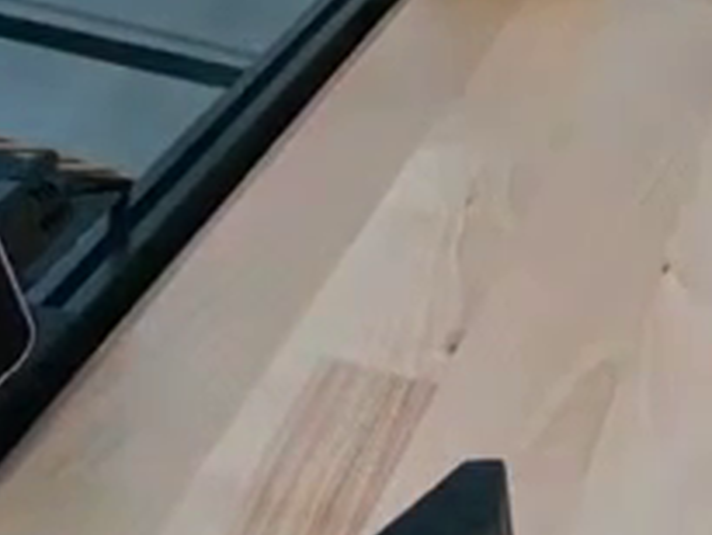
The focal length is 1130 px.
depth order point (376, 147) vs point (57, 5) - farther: point (57, 5)
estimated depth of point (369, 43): 466 millimeters
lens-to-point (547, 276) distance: 349 millimeters
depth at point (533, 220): 371 millimeters
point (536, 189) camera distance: 385 millimeters
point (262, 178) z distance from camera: 395 millimeters
